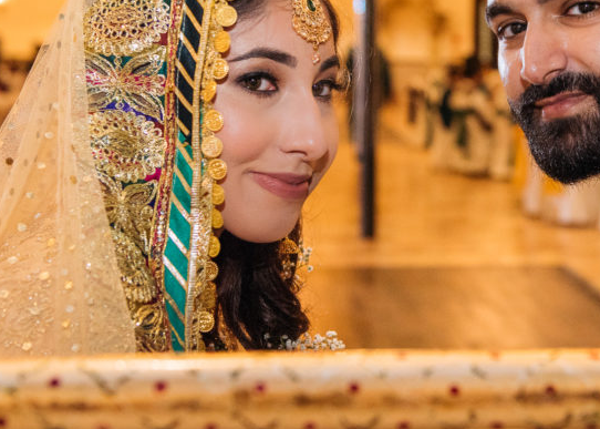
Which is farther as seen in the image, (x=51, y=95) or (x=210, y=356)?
(x=51, y=95)

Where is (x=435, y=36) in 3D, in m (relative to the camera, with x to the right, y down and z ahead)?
(2.62, -3.46, 18.43)

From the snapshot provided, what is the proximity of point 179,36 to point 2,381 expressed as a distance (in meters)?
0.61

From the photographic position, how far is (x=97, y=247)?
1.20 m

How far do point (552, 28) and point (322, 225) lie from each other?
6.63 m

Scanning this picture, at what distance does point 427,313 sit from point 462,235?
2.42 meters

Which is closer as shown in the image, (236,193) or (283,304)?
(236,193)

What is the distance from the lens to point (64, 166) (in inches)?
48.4

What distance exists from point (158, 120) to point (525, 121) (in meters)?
0.47

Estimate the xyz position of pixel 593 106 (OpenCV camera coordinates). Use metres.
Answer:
(0.35, -0.13, 1.13)

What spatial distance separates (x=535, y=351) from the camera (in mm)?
745

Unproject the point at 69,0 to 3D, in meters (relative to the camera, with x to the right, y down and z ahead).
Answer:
(-0.31, -0.29, 1.32)

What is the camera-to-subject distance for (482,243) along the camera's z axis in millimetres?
7234

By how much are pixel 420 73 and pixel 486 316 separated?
45.6ft

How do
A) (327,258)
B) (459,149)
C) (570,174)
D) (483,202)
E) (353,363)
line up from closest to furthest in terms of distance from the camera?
(353,363) → (570,174) → (327,258) → (483,202) → (459,149)

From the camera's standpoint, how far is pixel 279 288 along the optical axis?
5.13 ft

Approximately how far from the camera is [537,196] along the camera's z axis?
328 inches

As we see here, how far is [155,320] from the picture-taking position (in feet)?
4.19

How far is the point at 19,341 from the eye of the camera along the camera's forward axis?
115cm

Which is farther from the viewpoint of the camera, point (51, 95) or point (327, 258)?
point (327, 258)

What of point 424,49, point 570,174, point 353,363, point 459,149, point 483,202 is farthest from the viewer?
point 424,49

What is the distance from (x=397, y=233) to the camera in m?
7.62

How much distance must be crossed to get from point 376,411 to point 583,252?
6.34 m
